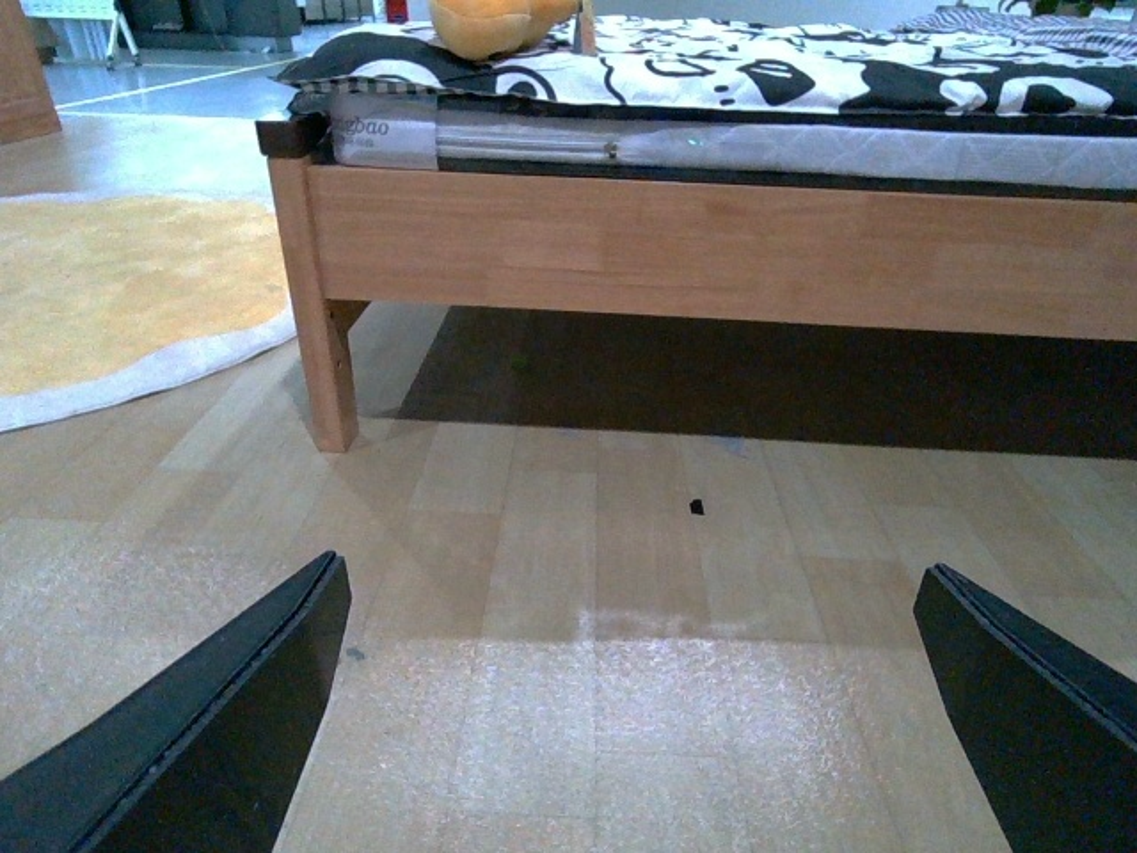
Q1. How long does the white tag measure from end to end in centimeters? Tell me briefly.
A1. Roughly 11.8cm at its longest.

